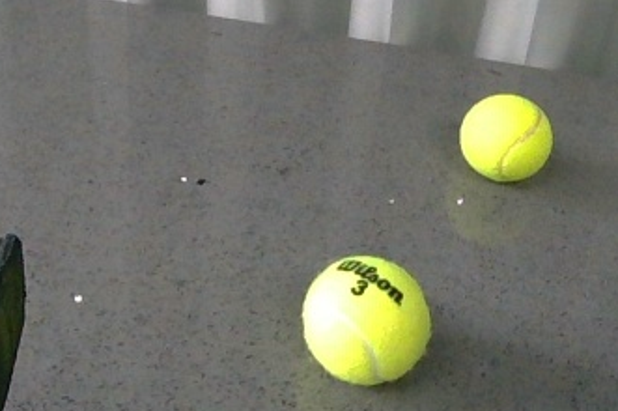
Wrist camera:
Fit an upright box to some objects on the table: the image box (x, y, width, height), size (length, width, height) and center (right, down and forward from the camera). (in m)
yellow tennis ball: [302, 256, 129, 129]; [0.057, 0.055, 0.056]; [0.028, 0.069, 0.409] m

